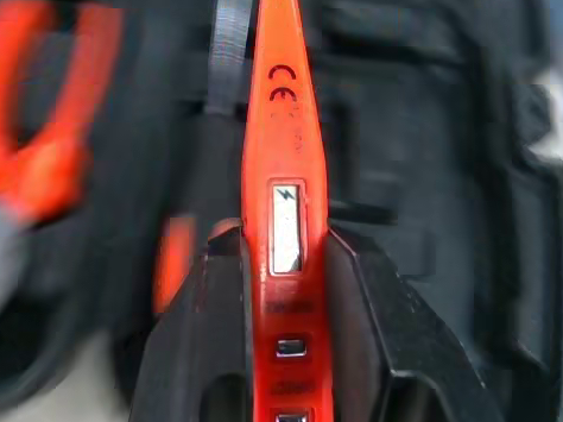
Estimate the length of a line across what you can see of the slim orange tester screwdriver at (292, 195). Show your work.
Actual size: about 1.7 cm
Edge pixels: (242, 197), (326, 195)
Size in the image = sqrt((326 - 242)^2 + (197 - 195)^2) = 84 px
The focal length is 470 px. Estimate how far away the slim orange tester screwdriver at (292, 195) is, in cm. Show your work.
Distance = focal length * actual size / size in the image = 470 * 1.7 / 84 = 9.5 cm
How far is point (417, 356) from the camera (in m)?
0.060
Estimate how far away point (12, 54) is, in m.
0.166
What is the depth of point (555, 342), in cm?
14.0
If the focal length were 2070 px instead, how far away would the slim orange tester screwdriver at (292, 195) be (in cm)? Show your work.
Distance = focal length * actual size / size in the image = 2070 * 1.7 / 84 = 41.9 cm
